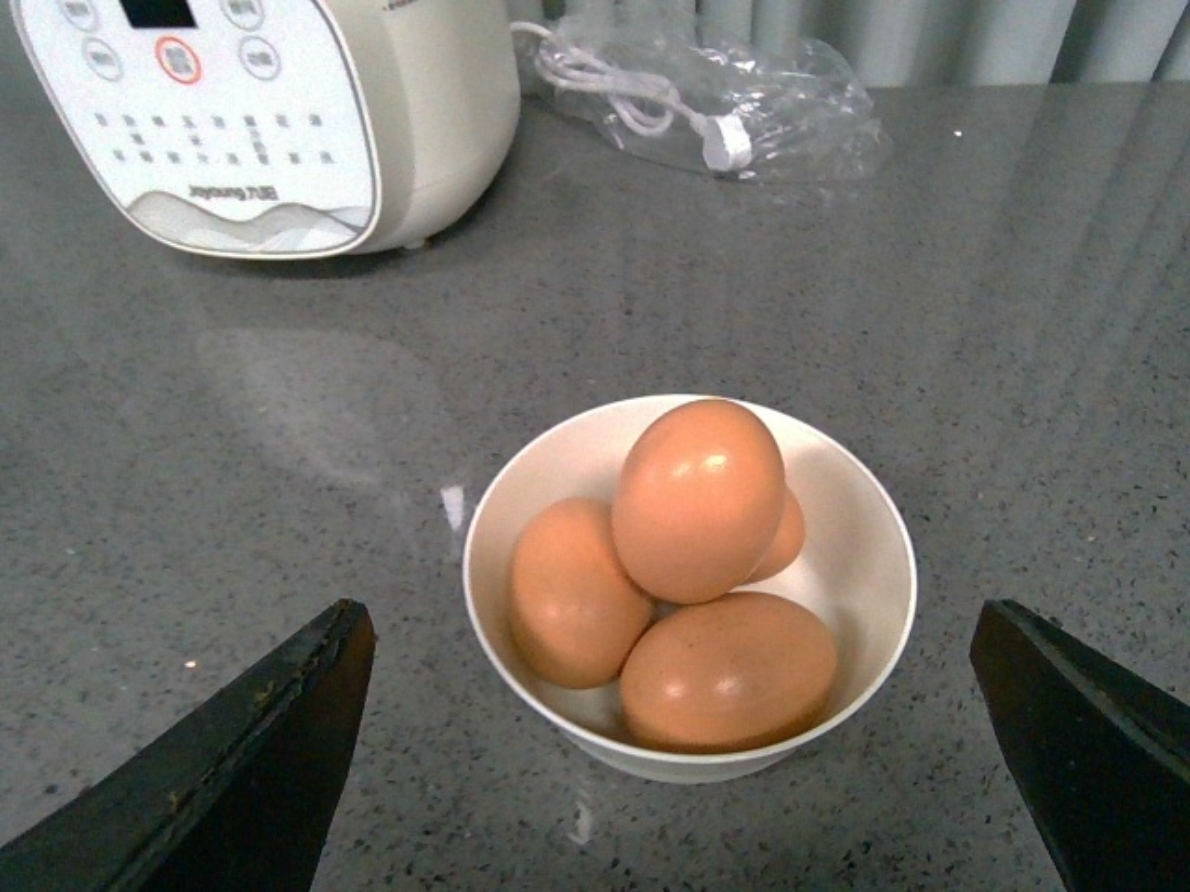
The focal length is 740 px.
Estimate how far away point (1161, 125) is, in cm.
47.2
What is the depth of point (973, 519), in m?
0.254
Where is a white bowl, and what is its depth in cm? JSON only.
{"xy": [852, 575], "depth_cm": 21.3}
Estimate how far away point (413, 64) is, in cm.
32.3
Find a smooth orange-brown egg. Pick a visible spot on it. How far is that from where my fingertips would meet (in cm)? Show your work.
Where the fingertips would meet: at (654, 621), depth ≈ 10.0 cm
Smooth orange-brown egg: at (700, 487), depth ≈ 16.8 cm
Ahead = object depth − fingertip depth = 16.8 − 10.0 = 6.8 cm
Right of the fingertips ≈ 1.5 cm
Down from the fingertips ≈ -1.5 cm
Distance = √(ahead² + right² + down²) = √(6.8² + 1.5² + (-1.5)²) = 7.1 cm
